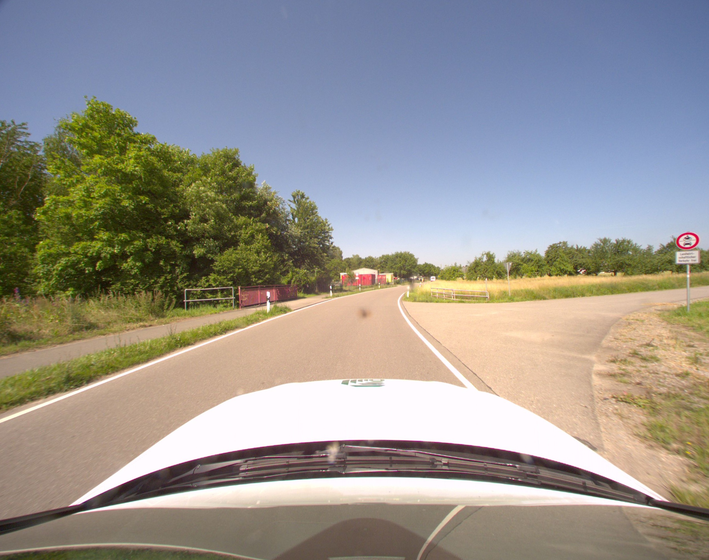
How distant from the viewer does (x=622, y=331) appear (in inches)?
274

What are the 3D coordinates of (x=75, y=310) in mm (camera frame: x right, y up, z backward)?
(-8482, -933, -7920)

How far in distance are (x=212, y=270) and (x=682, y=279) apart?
63279 millimetres

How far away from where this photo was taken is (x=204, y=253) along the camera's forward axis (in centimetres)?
1727

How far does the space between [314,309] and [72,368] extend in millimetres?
10409

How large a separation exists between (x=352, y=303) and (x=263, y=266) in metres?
6.75

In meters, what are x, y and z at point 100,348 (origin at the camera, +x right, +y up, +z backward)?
(-6.17, -1.64, -6.31)

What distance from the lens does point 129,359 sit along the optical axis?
502cm

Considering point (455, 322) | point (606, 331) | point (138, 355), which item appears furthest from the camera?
point (455, 322)

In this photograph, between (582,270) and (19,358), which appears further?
(582,270)

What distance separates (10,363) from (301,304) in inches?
493

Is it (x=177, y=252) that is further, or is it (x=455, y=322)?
(x=177, y=252)

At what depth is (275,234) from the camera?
2744 cm

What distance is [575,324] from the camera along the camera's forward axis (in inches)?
328

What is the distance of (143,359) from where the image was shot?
517 centimetres

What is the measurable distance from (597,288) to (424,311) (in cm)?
3228

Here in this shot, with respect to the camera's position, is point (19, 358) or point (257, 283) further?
point (257, 283)

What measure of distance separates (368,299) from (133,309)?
14881mm

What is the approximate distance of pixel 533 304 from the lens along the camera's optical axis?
49.8ft

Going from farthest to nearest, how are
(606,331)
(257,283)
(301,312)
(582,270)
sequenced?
(582,270)
(257,283)
(301,312)
(606,331)

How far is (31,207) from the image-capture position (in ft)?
70.0

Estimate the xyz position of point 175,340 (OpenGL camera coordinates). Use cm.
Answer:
(-439, -147, -634)

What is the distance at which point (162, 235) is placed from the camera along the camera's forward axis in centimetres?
1649
